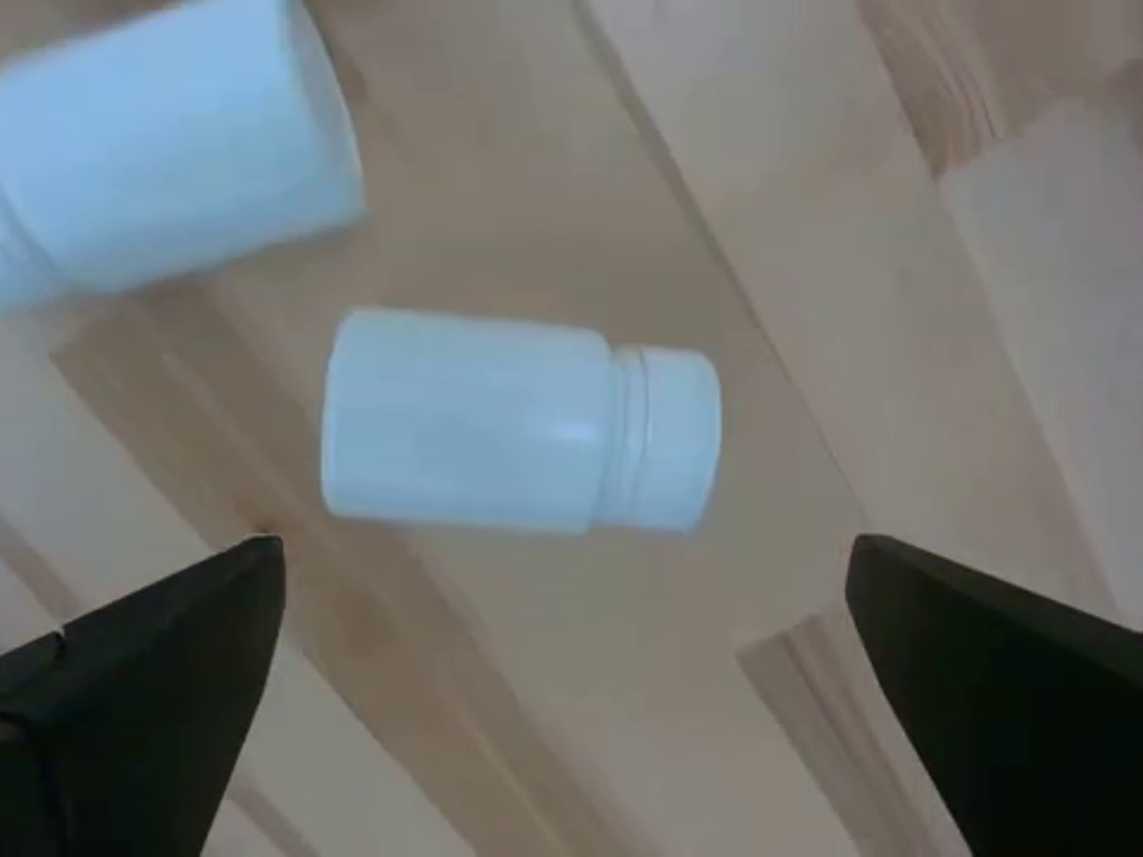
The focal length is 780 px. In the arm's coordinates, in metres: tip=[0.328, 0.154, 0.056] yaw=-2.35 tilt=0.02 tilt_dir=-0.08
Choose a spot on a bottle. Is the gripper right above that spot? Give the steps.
Bottle: at (510, 427)
Where the gripper would land: (559, 482)
Gap right in the picture ≈ -0.008 m
Gap up in the picture ≈ 0.010 m
Picture right, in the arm's axes = (cos(yaw), sin(yaw)) = (cos(-2.35), sin(-2.35)) = (-0.703, -0.711)
Picture up, in the arm's axes = (-sin(yaw), cos(yaw)) = (0.711, -0.703)
Move = gap right × picture right + gap up × picture up = -0.008 × (-0.703, -0.711) + 0.010 × (0.711, -0.703) = (0.013, -0.001) m
Target = tip + move = (0.328, 0.154) + (0.013, -0.001) = (0.341, 0.153) m
Distance to move = √(0.013² + (-0.001)²) = 0.013 m
Lined up (within 0.02 m)? 0.013 < 0.02, so yes
